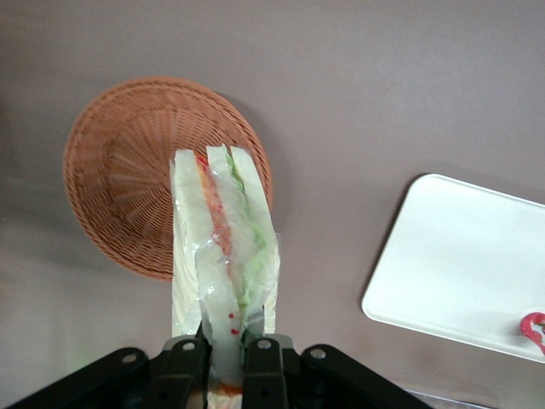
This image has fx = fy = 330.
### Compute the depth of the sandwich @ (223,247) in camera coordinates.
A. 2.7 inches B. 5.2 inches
B

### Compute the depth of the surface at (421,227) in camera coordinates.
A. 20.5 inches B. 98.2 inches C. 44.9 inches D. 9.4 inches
A

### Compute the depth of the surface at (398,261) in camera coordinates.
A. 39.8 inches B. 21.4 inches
B

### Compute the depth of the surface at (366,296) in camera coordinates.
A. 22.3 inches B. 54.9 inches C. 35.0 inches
A

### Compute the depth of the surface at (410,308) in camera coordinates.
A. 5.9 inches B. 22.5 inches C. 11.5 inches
B

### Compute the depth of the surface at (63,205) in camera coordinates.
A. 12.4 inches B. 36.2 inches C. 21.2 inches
C

